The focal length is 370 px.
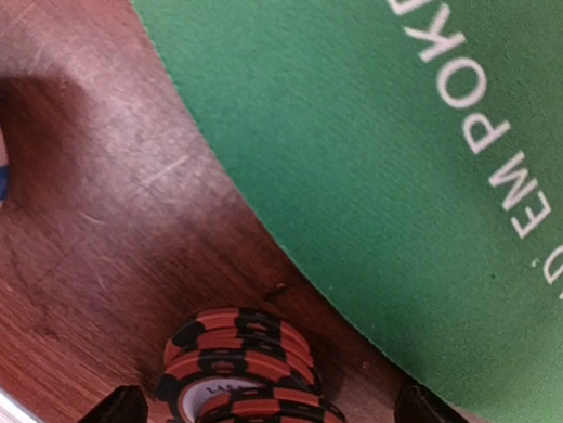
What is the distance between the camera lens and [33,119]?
6.9 cm

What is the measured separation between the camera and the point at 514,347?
0.08 m

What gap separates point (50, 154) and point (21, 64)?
0.02 metres

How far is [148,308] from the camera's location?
0.279 feet

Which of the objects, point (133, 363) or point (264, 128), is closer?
point (264, 128)

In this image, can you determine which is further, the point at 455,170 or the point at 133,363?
the point at 133,363

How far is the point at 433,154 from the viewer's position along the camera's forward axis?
67mm

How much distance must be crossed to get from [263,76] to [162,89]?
0.066ft

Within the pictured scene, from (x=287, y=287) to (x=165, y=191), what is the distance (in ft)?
0.11

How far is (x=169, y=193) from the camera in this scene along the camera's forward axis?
74mm

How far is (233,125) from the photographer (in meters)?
0.07

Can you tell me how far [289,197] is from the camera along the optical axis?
0.234 ft

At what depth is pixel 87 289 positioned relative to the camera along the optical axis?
8.4 cm

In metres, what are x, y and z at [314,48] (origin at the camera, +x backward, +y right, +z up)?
(-0.061, 0.006, 0.029)

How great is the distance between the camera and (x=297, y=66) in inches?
2.47

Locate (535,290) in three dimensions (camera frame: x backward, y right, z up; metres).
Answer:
(-0.077, 0.065, -0.020)

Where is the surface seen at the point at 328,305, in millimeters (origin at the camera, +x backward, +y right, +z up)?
(-82, 11, -22)

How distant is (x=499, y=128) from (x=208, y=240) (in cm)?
6.6

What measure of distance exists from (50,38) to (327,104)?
61mm

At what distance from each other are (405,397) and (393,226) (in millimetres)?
50
